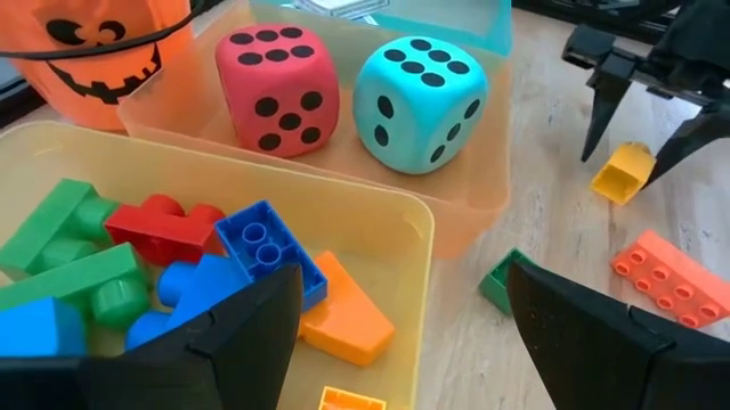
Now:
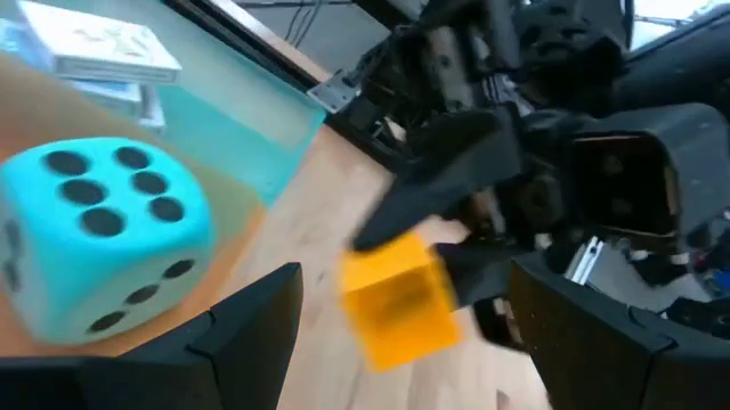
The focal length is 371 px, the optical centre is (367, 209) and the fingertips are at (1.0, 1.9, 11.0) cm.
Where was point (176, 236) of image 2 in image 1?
[472, 81]
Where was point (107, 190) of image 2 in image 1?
[423, 63]
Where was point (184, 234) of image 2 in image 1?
[475, 79]
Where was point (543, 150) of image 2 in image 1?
out of view
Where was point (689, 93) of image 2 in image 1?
out of view
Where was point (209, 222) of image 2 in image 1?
[483, 72]
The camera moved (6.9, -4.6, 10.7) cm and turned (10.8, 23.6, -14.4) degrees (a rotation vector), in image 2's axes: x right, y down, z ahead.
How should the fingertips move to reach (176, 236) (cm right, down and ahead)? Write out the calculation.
In image 1: (472, 81)
Lens distortion: small
With the camera's turn undone = (472, 81) rotated by (-10.8, -23.6, 14.4) degrees = (334, 168)
Disparity in x = 334 - 176 = 158 px
Pixels from centre = 334 - 367 = -33 px
Depth = (focal length × move right - pixels from centre × move ahead) / disparity = (371 × 6.9 - (-33) × 10.7) / 158 = (2559.9 - (-353.1)) / 158 = 2913 / 158 = 18.4 cm
Right of the camera = (x - centre x) × depth / focal length = (176 - 367) × 18.4 / 371 = -9.5 cm
Down from the camera = (y - centre y) × depth / focal length = (236 - 209) × 18.4 / 371 = 1.3 cm
From the fingertips = (right, down, depth) - fingertips = (-9.5, 1.3, 18.4) - (1.0, 1.9, 11.0) = (-10.5, -0.6, 7.4) cm
Between the fingers? no
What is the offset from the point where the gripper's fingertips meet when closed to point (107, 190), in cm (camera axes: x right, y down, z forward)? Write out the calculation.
In image 1: (423, 63)
Lens distortion: small
With the camera's turn undone = (423, 63) rotated by (-10.8, -23.6, 14.4) degrees = (295, 137)
Disparity in x = 295 - 107 = 188 px
Pixels from centre = 295 - 367 = -72 px
Depth = (focal length × move right - pixels from centre × move ahead) / disparity = (371 × 6.9 - (-72) × 10.7) / 188 = (2559.9 - (-770.4)) / 188 = 3330.3 / 188 = 17.7 cm
Right of the camera ≈ -12.6 cm
Down from the camera ≈ -0.9 cm
From the fingertips = (right, down, depth) - fingertips = (-12.6, -0.9, 17.7) - (1.0, 1.9, 11.0) = (-13.6, -2.8, 6.7) cm
Between the fingers? no
